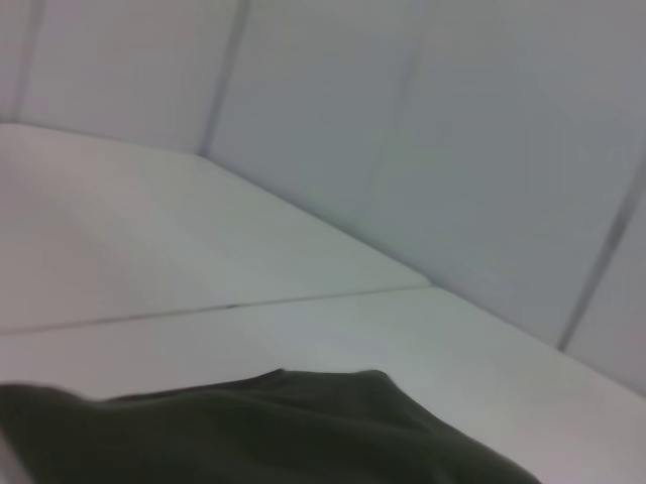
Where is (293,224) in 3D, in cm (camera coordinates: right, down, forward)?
(-3.5, -3.4, 95.4)

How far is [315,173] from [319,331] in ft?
1.687

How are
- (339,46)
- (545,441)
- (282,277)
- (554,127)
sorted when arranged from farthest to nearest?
1. (339,46)
2. (554,127)
3. (282,277)
4. (545,441)

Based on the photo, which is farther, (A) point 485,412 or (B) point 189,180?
(B) point 189,180

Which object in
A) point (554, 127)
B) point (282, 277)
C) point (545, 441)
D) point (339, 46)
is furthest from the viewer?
point (339, 46)

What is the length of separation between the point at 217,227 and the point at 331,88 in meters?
0.383

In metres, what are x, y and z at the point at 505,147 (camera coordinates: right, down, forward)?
(0.268, -0.140, 0.878)

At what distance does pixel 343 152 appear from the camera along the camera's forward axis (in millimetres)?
1031

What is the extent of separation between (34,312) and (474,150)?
663 mm

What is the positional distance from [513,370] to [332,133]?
1.686ft

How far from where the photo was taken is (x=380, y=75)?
0.987 meters

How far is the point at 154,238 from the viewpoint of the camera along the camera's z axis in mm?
662

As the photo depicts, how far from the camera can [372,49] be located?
0.993 m

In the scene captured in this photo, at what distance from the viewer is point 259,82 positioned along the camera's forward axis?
1.124 metres

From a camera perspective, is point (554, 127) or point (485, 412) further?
point (554, 127)

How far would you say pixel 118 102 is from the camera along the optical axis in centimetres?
102.2

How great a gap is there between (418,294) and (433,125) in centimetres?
27.0

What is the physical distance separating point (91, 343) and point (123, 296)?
8.8 centimetres

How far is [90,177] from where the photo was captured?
30.97 inches

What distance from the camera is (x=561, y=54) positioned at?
832mm

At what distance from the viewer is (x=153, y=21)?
1.004 metres

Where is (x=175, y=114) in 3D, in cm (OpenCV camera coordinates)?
(-25.4, -23.7, 111.3)

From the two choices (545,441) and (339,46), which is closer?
(545,441)
